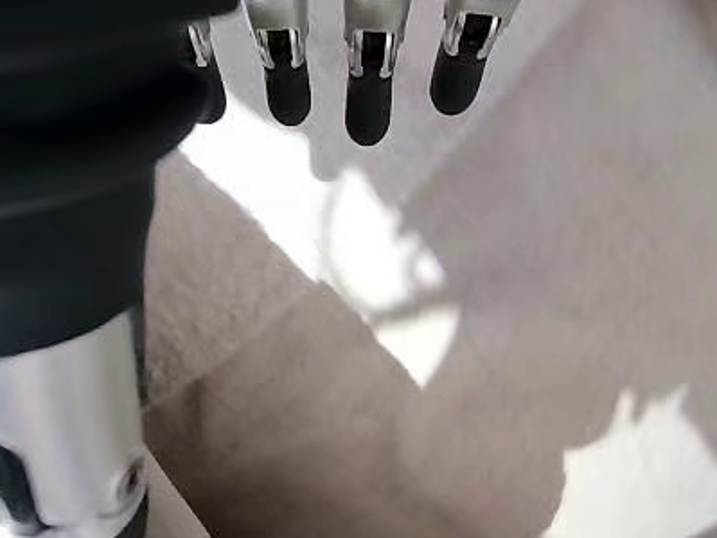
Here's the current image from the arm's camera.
Q: Please estimate how far the surface at 385,42 lies from the surface at 130,260. In millimeters, please.
A: Somewhere around 124mm.
Q: what depth is the surface at 130,260 at
In millimeters, please.
A: 69mm or so.
Q: So how far away from us is the surface at 191,92 in this picture? In millimeters, please.
A: Looks like 66mm.
